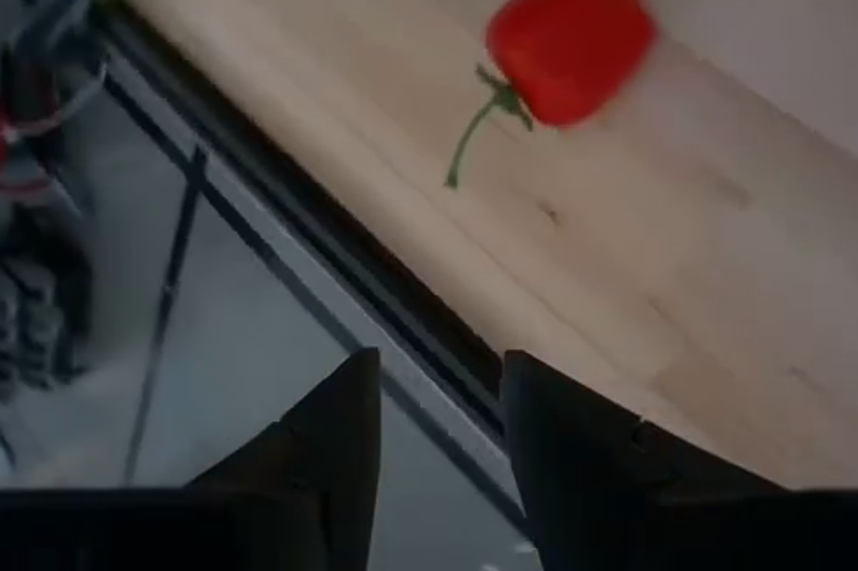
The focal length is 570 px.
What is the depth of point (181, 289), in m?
2.130
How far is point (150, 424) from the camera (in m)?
2.784
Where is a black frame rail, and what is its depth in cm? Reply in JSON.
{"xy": [322, 257], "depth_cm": 25.8}
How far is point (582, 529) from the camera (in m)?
0.076
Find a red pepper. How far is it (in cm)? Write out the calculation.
Location: (567, 43)
Endpoints: (500, 9), (563, 128)
Size in the image = sqrt((563 - 500)**2 + (128 - 9)**2) = 135 px
Real size ~ 3.6 cm
Distance = focal length * real size / size in the image = 570 * 3.6 / 135 = 15.2 cm
